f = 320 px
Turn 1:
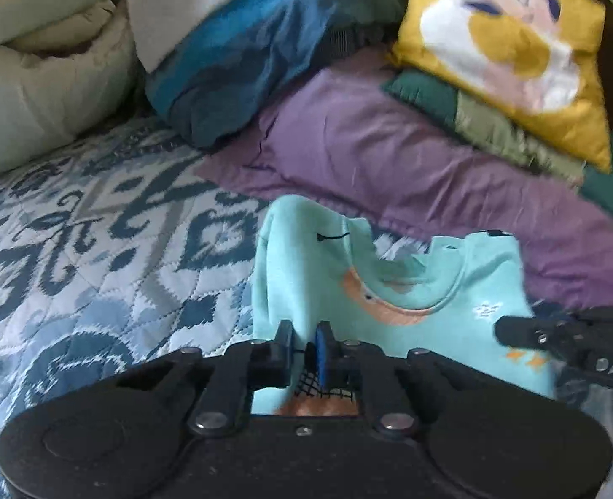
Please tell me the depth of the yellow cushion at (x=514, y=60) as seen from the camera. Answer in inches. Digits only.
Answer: 11.9
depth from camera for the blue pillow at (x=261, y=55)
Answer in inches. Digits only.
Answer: 14.7
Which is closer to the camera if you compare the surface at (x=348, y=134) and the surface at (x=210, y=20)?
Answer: surface at (x=348, y=134)
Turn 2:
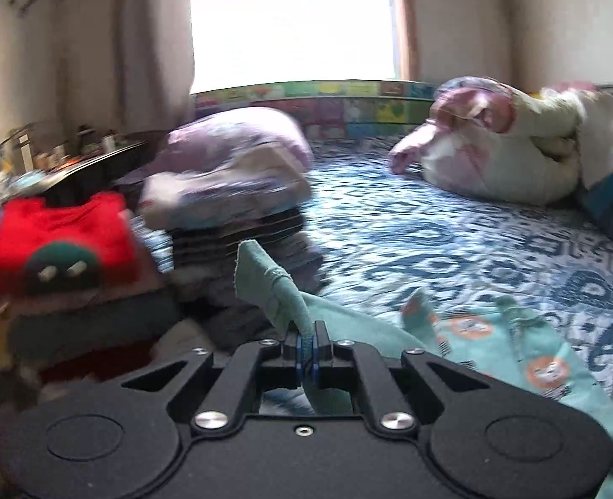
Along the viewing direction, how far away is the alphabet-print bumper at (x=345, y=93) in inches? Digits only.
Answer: 60.9
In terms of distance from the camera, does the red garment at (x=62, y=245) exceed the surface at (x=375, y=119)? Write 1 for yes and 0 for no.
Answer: 0
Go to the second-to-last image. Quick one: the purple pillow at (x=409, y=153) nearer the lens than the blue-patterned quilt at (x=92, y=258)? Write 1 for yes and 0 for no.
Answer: 0
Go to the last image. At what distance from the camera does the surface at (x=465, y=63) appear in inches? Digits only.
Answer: 57.0
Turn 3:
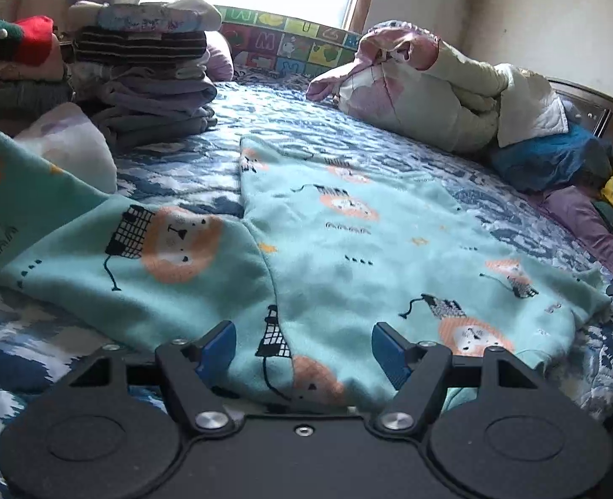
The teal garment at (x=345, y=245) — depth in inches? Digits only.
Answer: 10.0
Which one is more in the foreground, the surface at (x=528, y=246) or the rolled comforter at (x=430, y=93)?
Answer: surface at (x=528, y=246)
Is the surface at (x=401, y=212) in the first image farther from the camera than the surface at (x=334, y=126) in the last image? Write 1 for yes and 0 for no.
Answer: 0
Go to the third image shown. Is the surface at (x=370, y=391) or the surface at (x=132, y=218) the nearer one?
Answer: surface at (x=370, y=391)
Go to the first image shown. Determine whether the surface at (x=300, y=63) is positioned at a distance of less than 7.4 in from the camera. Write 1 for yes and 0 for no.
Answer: 0
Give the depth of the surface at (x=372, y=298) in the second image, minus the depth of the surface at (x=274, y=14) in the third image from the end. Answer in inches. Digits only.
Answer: 5.1
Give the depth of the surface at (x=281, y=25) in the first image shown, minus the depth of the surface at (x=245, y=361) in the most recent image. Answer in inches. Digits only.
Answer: 8.3
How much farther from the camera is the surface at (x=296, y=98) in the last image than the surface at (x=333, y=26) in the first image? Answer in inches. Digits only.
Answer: 30.6
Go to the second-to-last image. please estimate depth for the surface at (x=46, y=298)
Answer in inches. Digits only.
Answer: 9.8
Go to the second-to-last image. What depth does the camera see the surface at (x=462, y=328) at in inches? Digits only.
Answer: 15.5
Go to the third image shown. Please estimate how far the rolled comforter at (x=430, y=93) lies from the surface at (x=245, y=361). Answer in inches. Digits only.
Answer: 38.2
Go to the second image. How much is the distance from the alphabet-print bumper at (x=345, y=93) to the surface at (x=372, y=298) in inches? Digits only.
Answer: 55.5
